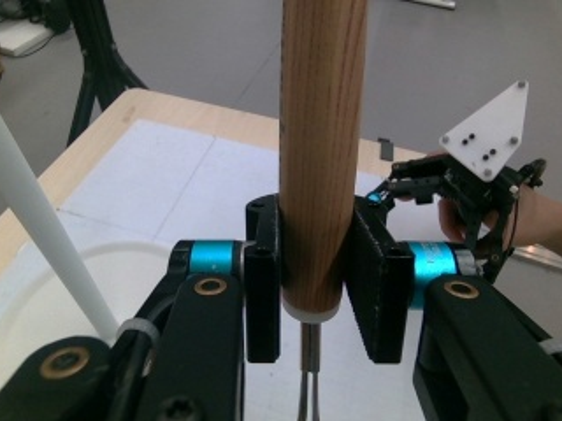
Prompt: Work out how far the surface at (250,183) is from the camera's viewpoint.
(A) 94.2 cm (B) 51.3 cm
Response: (B)

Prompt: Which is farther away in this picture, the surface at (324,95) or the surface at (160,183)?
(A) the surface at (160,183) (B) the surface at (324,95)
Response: (A)

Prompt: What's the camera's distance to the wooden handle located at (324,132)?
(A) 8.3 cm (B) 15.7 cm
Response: (A)

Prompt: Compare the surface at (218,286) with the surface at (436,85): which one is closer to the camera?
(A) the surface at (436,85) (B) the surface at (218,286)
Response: (B)

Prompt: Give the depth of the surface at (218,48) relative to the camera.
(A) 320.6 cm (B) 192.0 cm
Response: (B)

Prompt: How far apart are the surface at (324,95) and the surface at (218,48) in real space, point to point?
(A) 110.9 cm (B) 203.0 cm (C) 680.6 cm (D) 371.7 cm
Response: (B)

